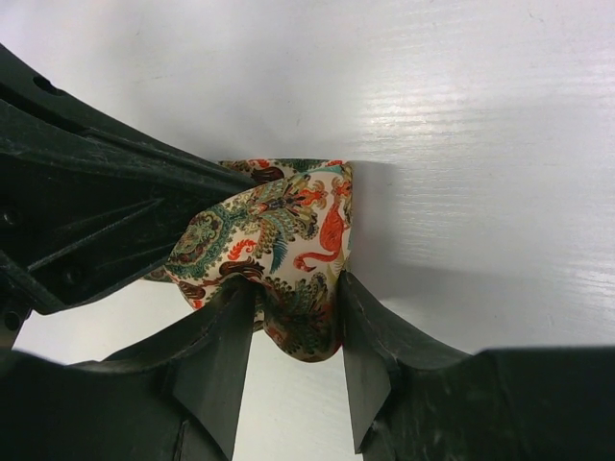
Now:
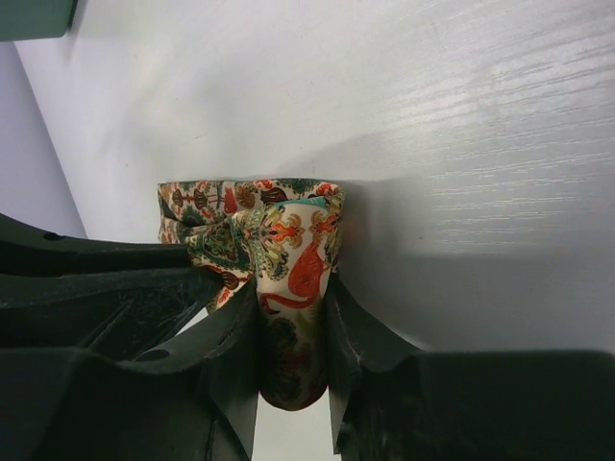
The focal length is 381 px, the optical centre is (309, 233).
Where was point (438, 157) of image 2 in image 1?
[419, 122]
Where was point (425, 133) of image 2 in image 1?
[411, 103]
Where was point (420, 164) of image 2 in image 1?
[402, 127]
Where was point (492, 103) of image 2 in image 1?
[467, 87]
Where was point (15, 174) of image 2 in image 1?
out of view
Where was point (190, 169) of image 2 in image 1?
[139, 110]
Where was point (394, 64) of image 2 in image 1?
[397, 46]
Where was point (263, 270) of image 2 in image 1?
moved
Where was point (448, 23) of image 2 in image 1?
[446, 25]
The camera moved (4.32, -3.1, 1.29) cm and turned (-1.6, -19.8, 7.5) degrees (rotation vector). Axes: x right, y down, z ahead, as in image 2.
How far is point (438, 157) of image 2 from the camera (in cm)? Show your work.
Match in image 1: (419, 122)
Lens distortion: small
Without the rotation = (419, 122) rotated by (1.6, 19.8, -7.5) degrees = (566, 64)
Parallax in x = 566 - 438 = 128 px
Pixels from centre = 566 - 309 = 257 px
Depth = (focal length * move right - pixels from centre * move ahead) / parallax = (381 * 4.32 - 257 * 1.29) / 128 = (1645.92 - 331.53) / 128 = 1314.39 / 128 = 10.3 cm
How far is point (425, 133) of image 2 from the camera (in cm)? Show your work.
Match in image 1: (411, 103)
Lens distortion: small
Without the rotation = (411, 103) rotated by (1.6, 19.8, -7.5) degrees = (552, 44)
Parallax in x = 552 - 425 = 127 px
Pixels from centre = 552 - 309 = 243 px
Depth = (focal length * move right - pixels from centre * move ahead) / parallax = (381 * 4.32 - 243 * 1.29) / 127 = (1645.92 - 313.47) / 127 = 1332.45 / 127 = 10.5 cm
